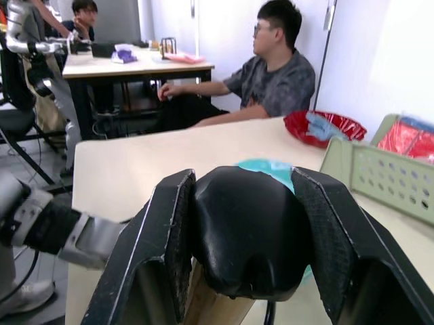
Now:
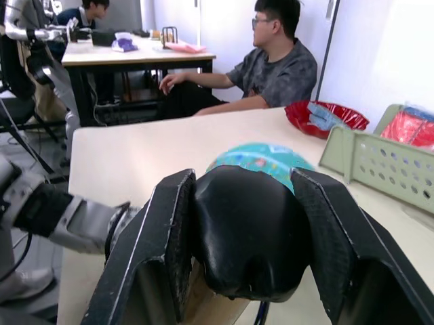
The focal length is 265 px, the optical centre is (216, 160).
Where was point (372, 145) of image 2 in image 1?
[370, 155]
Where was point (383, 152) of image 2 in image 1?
[381, 163]
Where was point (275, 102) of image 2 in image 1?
[276, 112]
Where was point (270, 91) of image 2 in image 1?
[270, 101]
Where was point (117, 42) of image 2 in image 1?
[117, 54]
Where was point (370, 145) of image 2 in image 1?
[368, 155]
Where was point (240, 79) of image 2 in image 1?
[239, 87]
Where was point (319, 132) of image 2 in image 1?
[317, 142]
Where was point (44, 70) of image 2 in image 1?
[44, 82]
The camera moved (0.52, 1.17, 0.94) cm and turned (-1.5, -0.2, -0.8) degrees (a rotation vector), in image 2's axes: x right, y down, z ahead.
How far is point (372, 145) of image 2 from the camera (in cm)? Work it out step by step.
Same point in image 1: (370, 155)
Lens distortion: small
With the camera's turn undone = (370, 155) rotated by (1.5, 0.2, 0.8) degrees = (371, 150)
Parallax in y = 150 − 145 = 5 px, too small to triangulate
Estimated depth ≈ 48.5 cm
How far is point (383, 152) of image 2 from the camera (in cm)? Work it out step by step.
Same point in image 1: (381, 163)
Lens distortion: small
With the camera's turn undone = (381, 163) rotated by (1.5, 0.2, 0.8) degrees = (382, 158)
Parallax in y = 158 − 152 = 6 px, too small to triangulate
Estimated depth ≈ 47.3 cm
